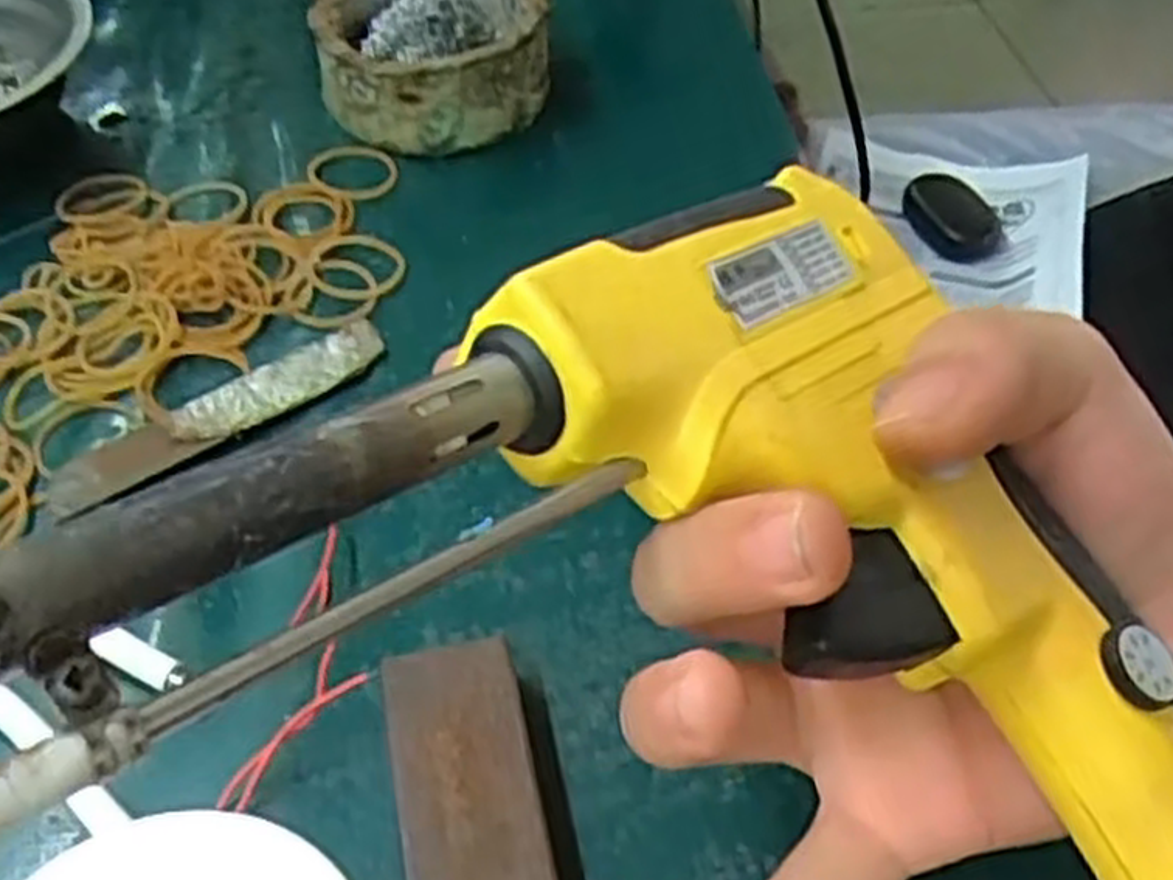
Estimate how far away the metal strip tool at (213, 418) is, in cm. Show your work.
Edges: (44, 502), (381, 337)
Physical span parallel to the image plane ≈ 10.6 cm
Span in the image = √((381 − 44)² + (502 − 337)²) = 375 px
Focal length ≈ 1210 px
Depth = focal length × physical span ÷ span in the image = 1210 × 10.6 ÷ 375 = 34.2 cm
